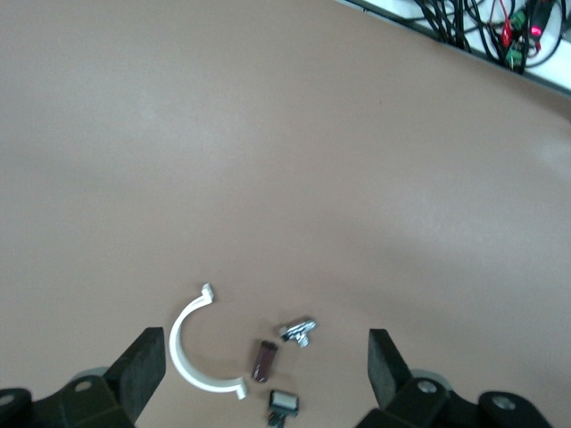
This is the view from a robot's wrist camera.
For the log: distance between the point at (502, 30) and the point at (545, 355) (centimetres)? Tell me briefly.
54.5 centimetres or so.
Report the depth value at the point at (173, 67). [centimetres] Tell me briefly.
52.8 centimetres from the camera.
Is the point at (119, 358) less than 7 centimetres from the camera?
Nope
